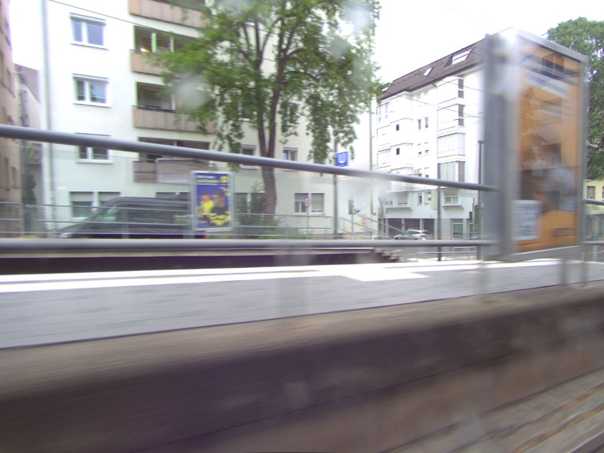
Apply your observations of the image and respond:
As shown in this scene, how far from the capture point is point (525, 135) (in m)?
3.27

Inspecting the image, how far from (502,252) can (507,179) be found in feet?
1.91

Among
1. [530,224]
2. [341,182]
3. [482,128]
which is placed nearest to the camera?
[482,128]

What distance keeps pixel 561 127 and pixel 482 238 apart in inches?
62.5

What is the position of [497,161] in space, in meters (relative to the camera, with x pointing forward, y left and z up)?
(3.10, -1.60, 0.51)

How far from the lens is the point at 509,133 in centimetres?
310

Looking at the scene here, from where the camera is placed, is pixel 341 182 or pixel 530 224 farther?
pixel 341 182

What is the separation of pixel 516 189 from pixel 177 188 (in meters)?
19.4

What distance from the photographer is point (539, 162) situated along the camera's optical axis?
3.41 m

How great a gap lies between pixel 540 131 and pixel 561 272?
1569mm

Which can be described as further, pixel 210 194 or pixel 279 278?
pixel 210 194

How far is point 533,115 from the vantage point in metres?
3.37

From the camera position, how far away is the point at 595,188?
4351 centimetres

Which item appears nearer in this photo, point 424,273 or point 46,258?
point 424,273

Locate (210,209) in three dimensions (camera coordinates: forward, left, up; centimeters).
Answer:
(1215, 303, 54)

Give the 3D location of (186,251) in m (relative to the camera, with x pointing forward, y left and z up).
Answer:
(9.91, 3.12, -0.66)

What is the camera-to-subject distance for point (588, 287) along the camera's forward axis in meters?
3.74

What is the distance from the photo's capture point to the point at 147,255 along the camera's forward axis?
999 centimetres

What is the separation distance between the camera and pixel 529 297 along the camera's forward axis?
309 centimetres

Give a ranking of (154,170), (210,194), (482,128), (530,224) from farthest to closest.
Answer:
(154,170) > (210,194) > (530,224) > (482,128)

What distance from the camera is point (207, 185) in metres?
12.1

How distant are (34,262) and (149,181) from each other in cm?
1138

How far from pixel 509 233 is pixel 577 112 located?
5.19 ft
